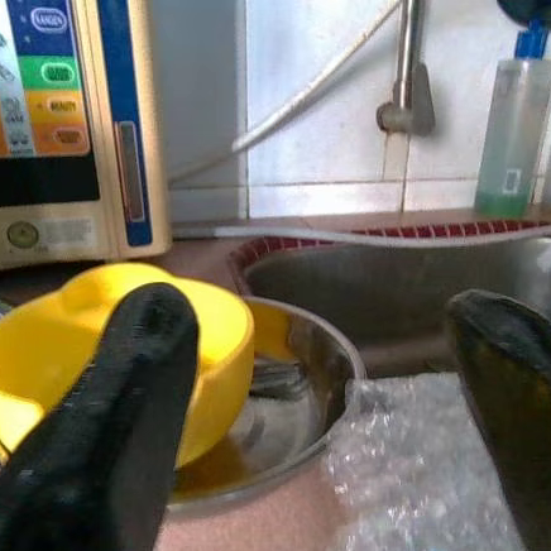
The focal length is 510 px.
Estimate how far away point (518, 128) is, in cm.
56.1
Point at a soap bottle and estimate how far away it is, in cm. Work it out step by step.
Location: (526, 76)
Opposite edges: (490, 113), (545, 124)
Apparent size = √((545 - 490)² + (124 - 113)²) = 56 px
Real size ≈ 6.3 cm
Distance = focal length × real size / apparent size = 510 × 6.3 / 56 = 57.4 cm
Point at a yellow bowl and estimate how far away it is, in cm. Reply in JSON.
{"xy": [32, 354], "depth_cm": 21.9}
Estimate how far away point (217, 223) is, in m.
0.530
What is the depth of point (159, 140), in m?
0.365
